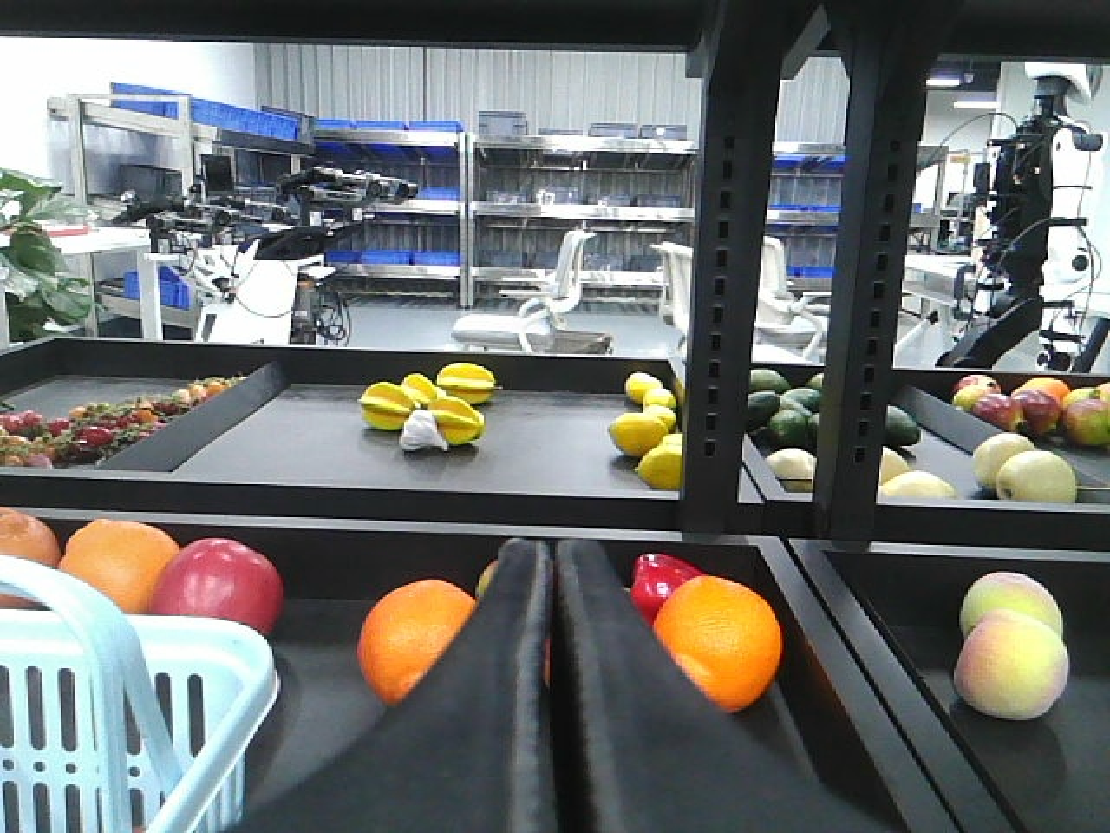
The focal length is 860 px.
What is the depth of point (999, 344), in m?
2.306
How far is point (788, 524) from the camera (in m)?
0.865
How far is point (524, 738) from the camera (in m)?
0.074
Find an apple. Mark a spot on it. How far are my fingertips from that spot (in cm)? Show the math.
Where the fingertips would meet: pixel (560, 604), depth ≈ 12.0 cm
Apple: pixel (217, 577), depth ≈ 64.5 cm
Ahead = object depth − fingertip depth = 64.5 − 12.0 = 52.5 cm
Right of the fingertips ≈ -25.4 cm
Down from the fingertips ≈ 11.0 cm
Distance = √(ahead² + right² + down²) = √(52.5² + (-25.4)² + 11.0²) = 59.3 cm
